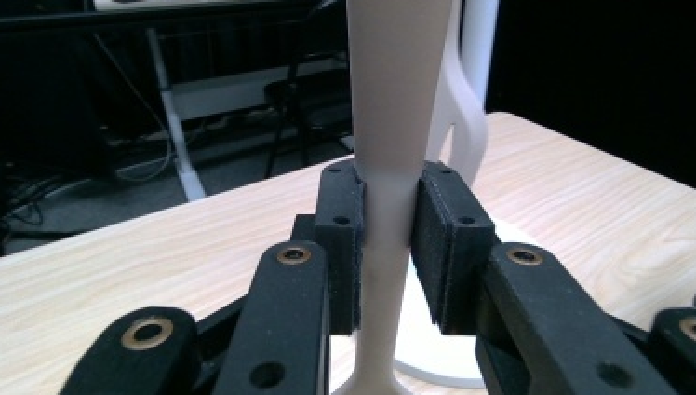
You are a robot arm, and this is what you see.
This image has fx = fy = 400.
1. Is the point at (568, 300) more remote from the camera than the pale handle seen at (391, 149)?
No
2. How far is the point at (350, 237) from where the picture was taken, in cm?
7.9 centimeters
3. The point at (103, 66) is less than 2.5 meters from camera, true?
Yes
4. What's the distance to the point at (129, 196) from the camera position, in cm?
160.0 centimeters
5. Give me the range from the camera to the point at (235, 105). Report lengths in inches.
66.0 inches
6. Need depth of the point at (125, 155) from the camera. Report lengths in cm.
186.8 centimeters
